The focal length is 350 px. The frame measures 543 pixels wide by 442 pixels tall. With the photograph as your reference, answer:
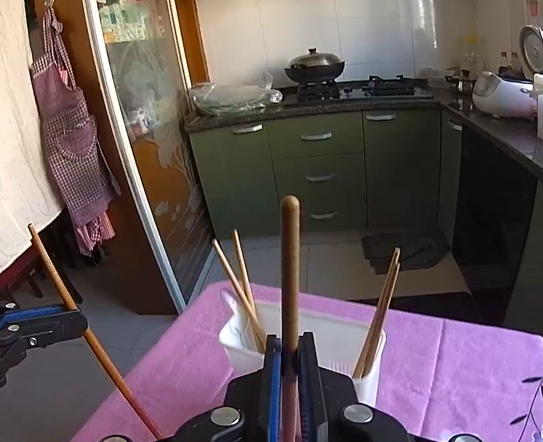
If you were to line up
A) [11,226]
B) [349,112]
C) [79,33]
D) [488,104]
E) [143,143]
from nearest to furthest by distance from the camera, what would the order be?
[11,226], [79,33], [488,104], [143,143], [349,112]

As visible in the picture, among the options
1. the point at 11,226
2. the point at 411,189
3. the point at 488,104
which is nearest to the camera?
the point at 11,226

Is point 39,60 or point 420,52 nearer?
point 39,60

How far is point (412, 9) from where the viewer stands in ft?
5.771

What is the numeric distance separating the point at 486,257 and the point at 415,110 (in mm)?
782

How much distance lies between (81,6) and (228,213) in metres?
1.333

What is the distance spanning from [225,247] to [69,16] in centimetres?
152.2

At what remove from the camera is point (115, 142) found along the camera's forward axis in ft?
4.034

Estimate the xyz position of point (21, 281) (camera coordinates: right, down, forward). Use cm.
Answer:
(-134.3, 28.1, 152.7)

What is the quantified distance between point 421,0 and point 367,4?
0.344m

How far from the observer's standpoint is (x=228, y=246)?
2.090 m

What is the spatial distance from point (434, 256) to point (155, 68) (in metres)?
1.686

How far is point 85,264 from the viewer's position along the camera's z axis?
2.257 meters

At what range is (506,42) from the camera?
1.393 meters

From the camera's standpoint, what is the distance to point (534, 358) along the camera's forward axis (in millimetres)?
361

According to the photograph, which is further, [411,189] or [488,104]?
[411,189]

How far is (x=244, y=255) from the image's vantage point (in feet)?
6.687

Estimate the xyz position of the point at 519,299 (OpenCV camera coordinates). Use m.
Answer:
(0.781, 0.226, 0.895)

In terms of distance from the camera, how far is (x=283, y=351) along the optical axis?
11.1cm

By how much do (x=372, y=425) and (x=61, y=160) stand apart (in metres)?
1.390

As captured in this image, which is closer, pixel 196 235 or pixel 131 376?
pixel 131 376

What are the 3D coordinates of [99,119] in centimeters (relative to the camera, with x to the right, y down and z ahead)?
(-64.1, -39.4, 117.5)

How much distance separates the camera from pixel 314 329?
31.7 centimetres
